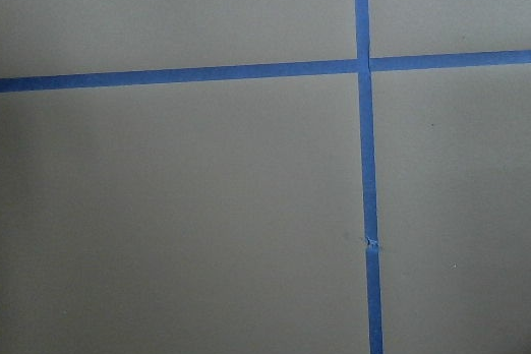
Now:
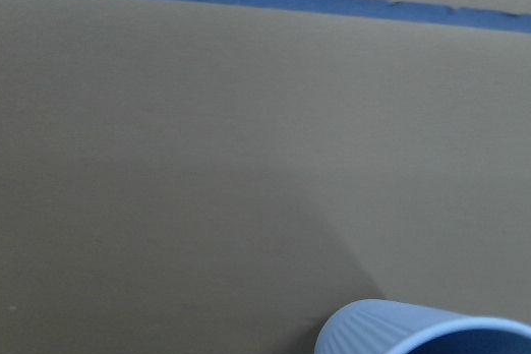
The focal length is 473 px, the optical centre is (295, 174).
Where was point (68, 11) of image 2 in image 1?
[474, 78]
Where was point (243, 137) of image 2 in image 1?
out of view
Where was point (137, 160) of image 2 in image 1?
[522, 166]
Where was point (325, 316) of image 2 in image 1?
out of view
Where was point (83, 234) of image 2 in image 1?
[492, 217]
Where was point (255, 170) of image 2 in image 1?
out of view
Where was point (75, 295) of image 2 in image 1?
[489, 256]
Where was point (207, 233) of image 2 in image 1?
out of view
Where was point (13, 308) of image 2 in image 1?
[452, 268]
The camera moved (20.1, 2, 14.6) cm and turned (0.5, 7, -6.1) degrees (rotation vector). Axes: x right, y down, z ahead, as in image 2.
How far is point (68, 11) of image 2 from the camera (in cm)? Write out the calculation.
In image 1: (474, 78)
Lens distortion: small
With the camera's turn undone = (474, 78) rotated by (-0.5, -7, 6.1) degrees = (419, 102)
Parallax in x = 419 − 68 = 351 px
Pixels from centre = 419 − 295 = 124 px
Depth = (focal length × move right − pixels from centre × move ahead) / parallax = (473 × 20.1 − 124 × 14.6) / 351 = (9507.3 − 1810.4) / 351 = 7696.9 / 351 = 21.9 cm
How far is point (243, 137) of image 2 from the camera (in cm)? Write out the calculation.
In image 1: out of view, so can't triangulate
Estimated depth ≈ 23.3 cm
